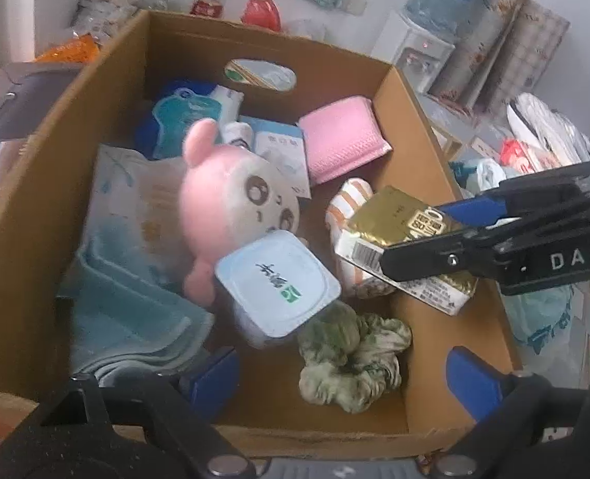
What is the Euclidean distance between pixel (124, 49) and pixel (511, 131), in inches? 30.7in.
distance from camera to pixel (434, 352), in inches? 9.7in.
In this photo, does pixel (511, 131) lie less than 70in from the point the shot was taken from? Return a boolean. True
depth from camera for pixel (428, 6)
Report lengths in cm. 148.1cm.
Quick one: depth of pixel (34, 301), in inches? 7.3in.
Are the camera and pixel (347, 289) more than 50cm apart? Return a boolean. False
